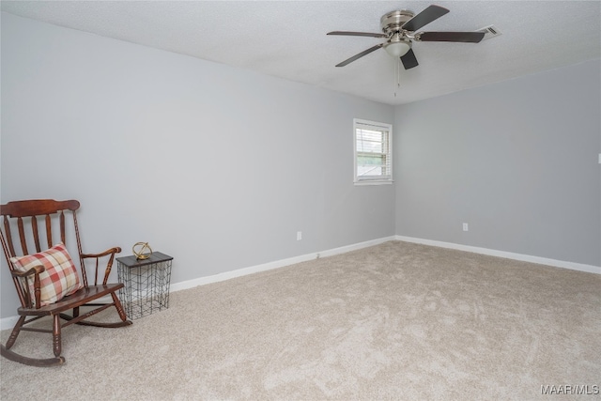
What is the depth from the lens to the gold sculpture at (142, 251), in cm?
277.1
